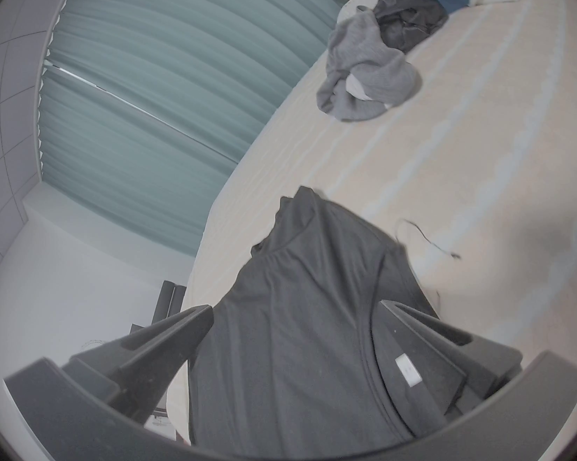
Which is the far one, the spot at <401, 188> or the spot at <201, 161>?
The spot at <201, 161>

From this vantage point, how far off is the spot at <315, 206>?
23.7 cm

depth of the spot at <183, 146>
130.7 cm

